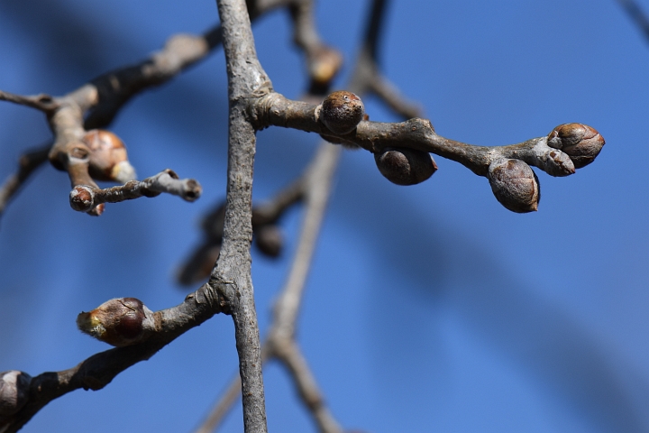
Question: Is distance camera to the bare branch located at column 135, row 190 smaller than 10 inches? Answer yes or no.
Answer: Yes.

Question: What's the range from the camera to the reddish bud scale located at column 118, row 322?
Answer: Approximately 5.1 inches.

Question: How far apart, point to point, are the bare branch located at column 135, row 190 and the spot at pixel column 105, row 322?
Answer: Approximately 0.7 inches.

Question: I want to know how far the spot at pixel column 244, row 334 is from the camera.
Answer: Approximately 4.8 inches.

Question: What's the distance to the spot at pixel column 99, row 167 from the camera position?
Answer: Approximately 5.7 inches.

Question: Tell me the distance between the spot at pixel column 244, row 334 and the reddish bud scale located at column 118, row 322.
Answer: Approximately 0.7 inches.

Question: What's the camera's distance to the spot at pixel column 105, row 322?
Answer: Approximately 5.1 inches.

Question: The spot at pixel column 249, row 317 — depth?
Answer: Approximately 4.9 inches.

